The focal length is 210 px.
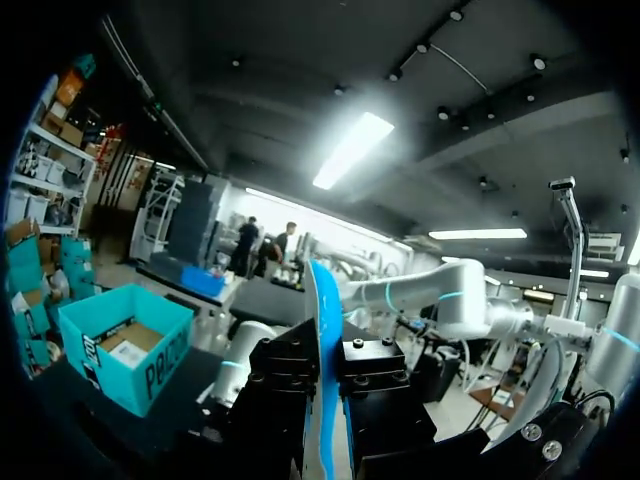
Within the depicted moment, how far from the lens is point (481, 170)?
7.360 ft

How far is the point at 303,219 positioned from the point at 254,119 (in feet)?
9.008

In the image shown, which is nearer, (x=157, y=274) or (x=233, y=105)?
(x=157, y=274)

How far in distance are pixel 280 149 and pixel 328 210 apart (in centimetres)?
178.1

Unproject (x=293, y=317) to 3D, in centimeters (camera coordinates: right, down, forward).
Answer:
(-24.3, 54.0, 151.7)

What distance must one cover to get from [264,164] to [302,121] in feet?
6.398

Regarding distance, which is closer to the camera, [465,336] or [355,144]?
[465,336]

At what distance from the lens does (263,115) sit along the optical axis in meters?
2.583

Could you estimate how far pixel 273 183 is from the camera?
14.631 ft

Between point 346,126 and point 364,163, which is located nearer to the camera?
point 346,126

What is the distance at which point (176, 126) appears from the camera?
8.280 ft

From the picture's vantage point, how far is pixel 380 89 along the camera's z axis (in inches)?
67.51

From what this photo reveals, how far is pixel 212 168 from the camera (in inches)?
161.95

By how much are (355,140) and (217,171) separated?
3.591 m

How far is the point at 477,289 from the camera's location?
375 millimetres

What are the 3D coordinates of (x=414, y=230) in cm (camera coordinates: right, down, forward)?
(225.4, -38.6, 505.0)

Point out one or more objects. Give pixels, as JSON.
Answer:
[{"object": "shoebox", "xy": [120, 355]}, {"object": "insole", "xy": [323, 300]}]

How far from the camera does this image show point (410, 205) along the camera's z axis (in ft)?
13.400
